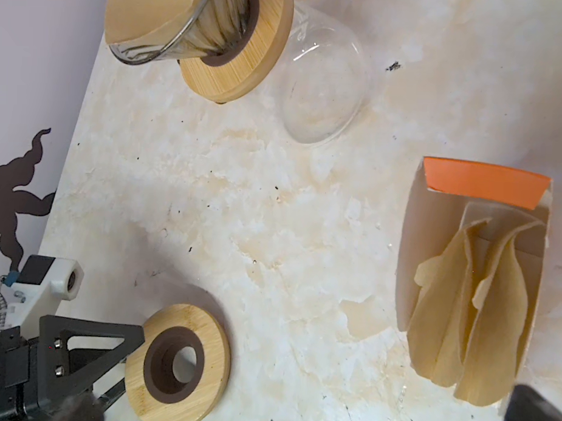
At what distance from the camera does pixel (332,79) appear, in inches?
The distance from the camera to pixel (332,79) is 14.6 inches.
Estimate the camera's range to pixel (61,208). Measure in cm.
Pixel (61,208) sits 64.2 centimeters from the camera.
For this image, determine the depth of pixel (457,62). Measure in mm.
Seen from the camera, pixel (457,62) lies at a depth of 300 millimeters.
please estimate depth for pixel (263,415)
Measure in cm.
Measured from the camera, pixel (263,415) is 35.7 centimeters away.
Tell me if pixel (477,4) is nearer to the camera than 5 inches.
no
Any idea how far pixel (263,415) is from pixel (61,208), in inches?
The real-world distance between pixel (263,415) and pixel (61,208) is approximately 18.0 inches.
